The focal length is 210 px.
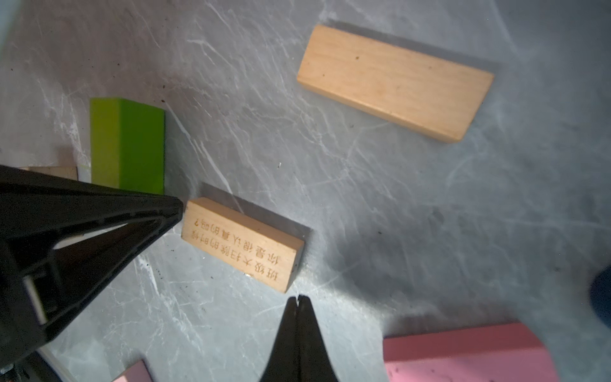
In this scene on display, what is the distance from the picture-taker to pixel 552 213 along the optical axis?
0.087 meters

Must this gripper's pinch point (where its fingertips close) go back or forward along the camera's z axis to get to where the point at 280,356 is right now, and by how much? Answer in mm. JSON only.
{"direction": "back", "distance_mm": 32}

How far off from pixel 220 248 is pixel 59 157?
203 millimetres

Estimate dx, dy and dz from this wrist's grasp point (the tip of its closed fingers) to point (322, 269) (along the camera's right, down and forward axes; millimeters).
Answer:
(14, -6, 27)

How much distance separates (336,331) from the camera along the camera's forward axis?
12.1 centimetres

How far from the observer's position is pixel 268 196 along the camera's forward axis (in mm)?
130

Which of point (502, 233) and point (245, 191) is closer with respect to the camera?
point (502, 233)

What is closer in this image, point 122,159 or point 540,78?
point 540,78

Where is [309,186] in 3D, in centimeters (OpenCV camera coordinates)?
(0.6, 0.0, 12.0)

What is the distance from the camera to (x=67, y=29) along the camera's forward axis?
18.3 cm

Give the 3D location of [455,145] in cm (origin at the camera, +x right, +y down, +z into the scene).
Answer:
(7.0, -1.7, 9.6)

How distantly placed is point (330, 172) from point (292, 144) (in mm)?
27

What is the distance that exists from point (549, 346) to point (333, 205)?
0.346ft

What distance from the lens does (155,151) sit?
148mm

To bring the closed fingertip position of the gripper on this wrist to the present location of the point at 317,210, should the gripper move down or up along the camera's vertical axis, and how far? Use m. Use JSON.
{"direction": "up", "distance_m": 0.037}

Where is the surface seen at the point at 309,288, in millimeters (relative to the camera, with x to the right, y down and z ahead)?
(6, 57, 125)

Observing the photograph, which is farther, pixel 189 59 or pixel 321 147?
pixel 189 59

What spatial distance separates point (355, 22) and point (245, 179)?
0.099 meters

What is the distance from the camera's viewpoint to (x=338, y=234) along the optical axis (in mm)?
117

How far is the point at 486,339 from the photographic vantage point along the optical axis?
9.1cm

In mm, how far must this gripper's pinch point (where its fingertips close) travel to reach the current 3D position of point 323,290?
32

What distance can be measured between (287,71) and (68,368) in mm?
351

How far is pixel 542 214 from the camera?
0.088 m

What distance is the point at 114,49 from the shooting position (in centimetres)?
16.5

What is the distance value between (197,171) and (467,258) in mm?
159
